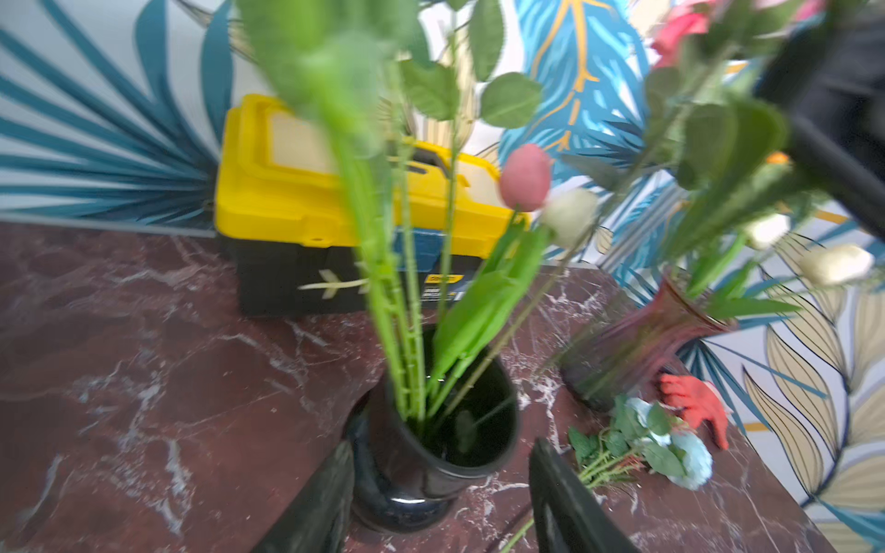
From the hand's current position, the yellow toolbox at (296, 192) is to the left.
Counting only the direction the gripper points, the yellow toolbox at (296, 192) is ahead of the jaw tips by 0.200 m.
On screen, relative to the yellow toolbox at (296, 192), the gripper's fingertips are lower.
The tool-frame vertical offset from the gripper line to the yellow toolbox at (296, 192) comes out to 0.029 m up.
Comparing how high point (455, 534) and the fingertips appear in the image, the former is lower.
